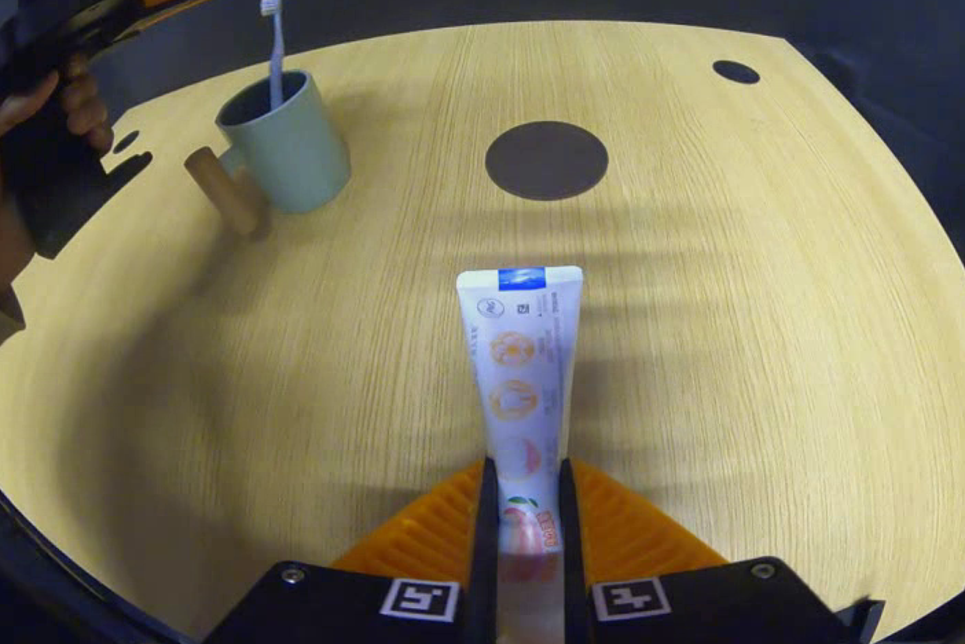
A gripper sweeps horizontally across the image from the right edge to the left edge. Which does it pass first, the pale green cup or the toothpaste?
The toothpaste
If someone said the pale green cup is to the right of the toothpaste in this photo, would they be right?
No
